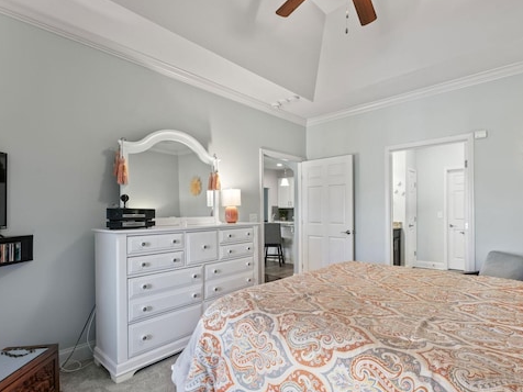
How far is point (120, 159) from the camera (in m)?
2.420
